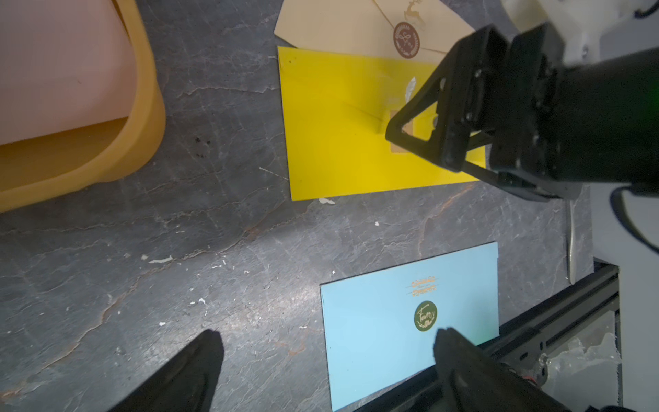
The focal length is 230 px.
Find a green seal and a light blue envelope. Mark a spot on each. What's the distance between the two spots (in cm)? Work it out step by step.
Green seal: at (426, 309), depth ~ 24.1 cm
Light blue envelope: at (381, 328), depth ~ 22.2 cm
Difference in the image plane ~ 5.3 cm
Depth difference = 24.1 - 22.2 = 1.9 cm
Distance = sqrt(difference in the image plane**2 + depth difference**2) = sqrt(5.3**2 + 1.9**2) = 5.6 cm
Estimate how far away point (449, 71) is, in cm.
14.3
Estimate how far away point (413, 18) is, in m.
0.217
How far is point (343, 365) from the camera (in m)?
0.210
